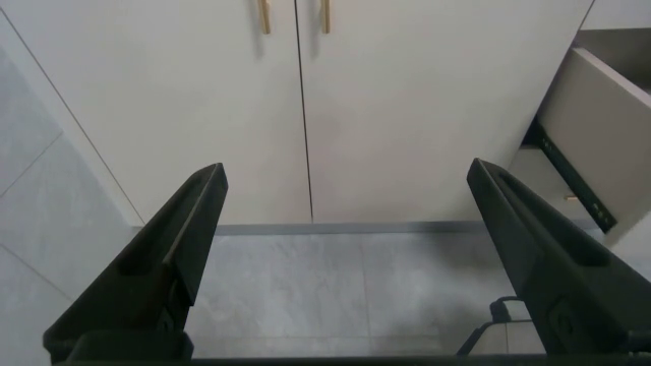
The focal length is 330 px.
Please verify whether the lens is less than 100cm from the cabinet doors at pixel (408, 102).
yes
